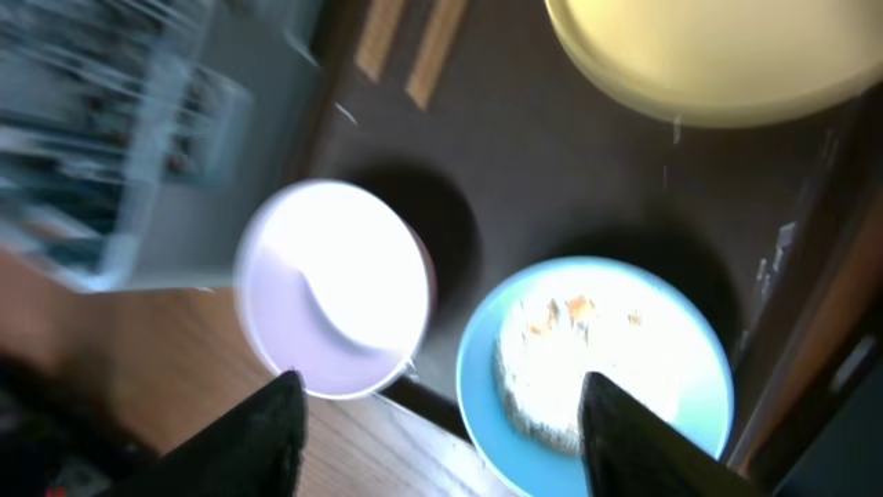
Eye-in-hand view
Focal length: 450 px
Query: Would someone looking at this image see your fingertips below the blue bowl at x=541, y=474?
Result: No.
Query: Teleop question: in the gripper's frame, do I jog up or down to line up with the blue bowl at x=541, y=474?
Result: It's down.
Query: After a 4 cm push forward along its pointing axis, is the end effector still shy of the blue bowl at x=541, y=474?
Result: Yes.
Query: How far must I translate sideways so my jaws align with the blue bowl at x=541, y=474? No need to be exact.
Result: Approximately 6 cm right.
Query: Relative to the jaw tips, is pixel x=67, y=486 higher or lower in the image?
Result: Pixel x=67, y=486 is lower in the image.
